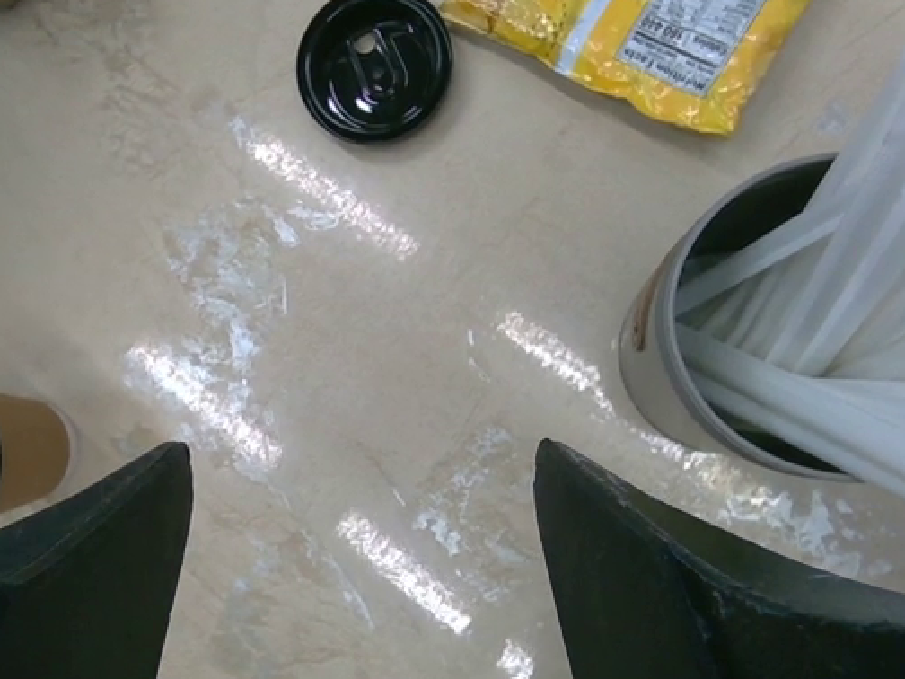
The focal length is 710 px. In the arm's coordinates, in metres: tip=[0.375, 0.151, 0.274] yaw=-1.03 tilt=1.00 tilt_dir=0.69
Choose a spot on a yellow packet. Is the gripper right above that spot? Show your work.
Yellow packet: pixel (670, 20)
Where the gripper would land: (467, 453)
Offset right in the image ≈ 0.110 m
Offset up in the image ≈ 0.218 m
Image right, in the arm's axes = (cos(yaw), sin(yaw)) = (cos(-1.03), sin(-1.03)) = (0.515, -0.857)
Image up, in the arm's axes = (-sin(yaw), cos(yaw)) = (0.857, 0.515)
Move = offset right × image right + offset up × image up = 0.110 × (0.515, -0.857) + 0.218 × (0.857, 0.515) = (0.243, 0.018) m
New position = tip + move = (0.375, 0.151) + (0.243, 0.018) = (0.618, 0.169) m
Distance to move = √(0.243² + 0.018²) = 0.244 m
Lined up (within 0.02 m)? 0.244 ≥ 0.02, so no
